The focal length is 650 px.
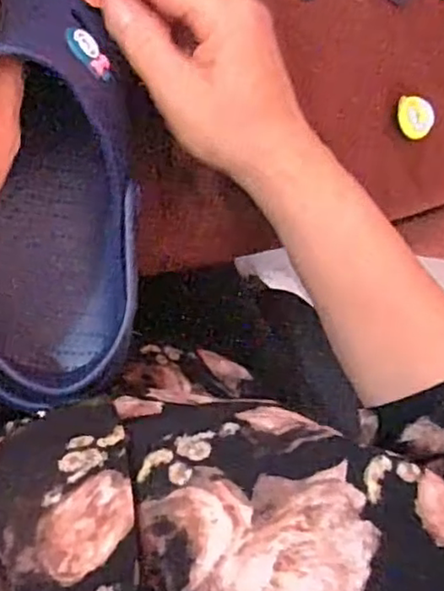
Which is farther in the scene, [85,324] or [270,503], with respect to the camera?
[85,324]

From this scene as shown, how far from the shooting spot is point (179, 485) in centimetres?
20.7

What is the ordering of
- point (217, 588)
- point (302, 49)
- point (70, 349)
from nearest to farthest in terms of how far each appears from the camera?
1. point (217, 588)
2. point (70, 349)
3. point (302, 49)

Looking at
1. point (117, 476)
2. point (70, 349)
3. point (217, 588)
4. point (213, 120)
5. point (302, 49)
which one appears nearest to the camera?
point (217, 588)

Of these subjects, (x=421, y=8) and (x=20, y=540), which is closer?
(x=20, y=540)

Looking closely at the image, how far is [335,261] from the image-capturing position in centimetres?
31.3

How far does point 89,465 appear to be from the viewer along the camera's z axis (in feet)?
0.709

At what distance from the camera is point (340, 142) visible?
1.362 ft

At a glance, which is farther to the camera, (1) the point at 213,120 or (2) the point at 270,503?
(1) the point at 213,120

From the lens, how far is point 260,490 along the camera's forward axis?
0.664 ft

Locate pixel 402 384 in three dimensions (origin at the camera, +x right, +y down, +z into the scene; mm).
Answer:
(90, 45, 327)

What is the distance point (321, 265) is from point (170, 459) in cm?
14.0

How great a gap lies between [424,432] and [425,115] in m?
0.187

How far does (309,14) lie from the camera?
39.1cm

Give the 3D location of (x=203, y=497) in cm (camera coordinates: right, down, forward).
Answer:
(-0.6, 6.3, 20.3)

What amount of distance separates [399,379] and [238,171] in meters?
0.131

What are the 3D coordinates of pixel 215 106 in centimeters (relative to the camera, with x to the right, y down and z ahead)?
(-0.3, -8.7, 29.8)

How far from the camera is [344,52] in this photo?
0.402 metres

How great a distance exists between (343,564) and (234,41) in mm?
217

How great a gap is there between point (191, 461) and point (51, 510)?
46 mm

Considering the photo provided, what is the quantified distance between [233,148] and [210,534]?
0.584 feet

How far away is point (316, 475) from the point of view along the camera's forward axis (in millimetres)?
201

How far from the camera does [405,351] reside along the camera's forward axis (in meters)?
0.318
